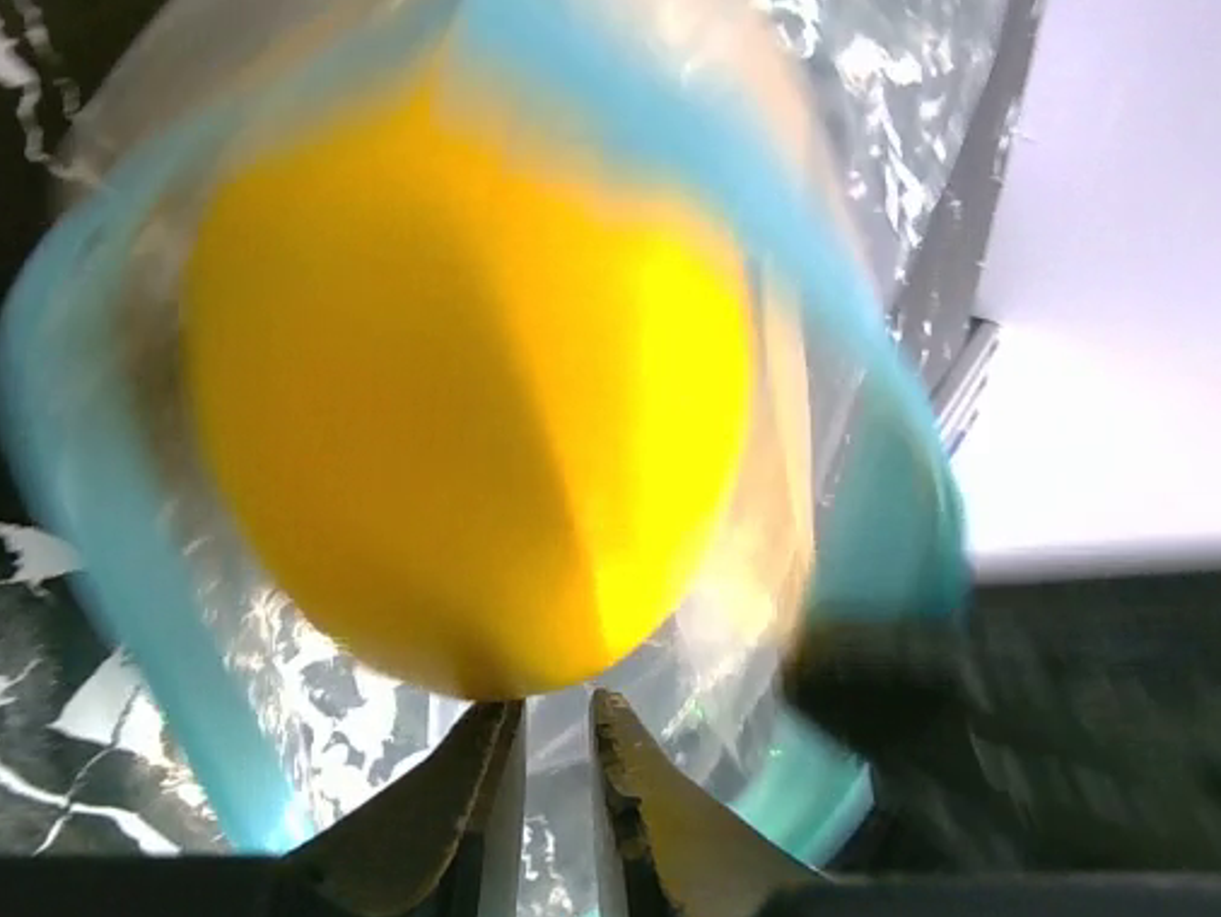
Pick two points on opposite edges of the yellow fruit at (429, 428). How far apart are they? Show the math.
Physical size ≈ 6.3 cm
Opposite edges: (322, 628), (573, 163)
Apparent size = √((573 - 322)² + (628 - 163)²) = 528 px
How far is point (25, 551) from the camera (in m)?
0.115
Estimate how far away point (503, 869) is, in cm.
10.0
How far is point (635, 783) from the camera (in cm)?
9.7
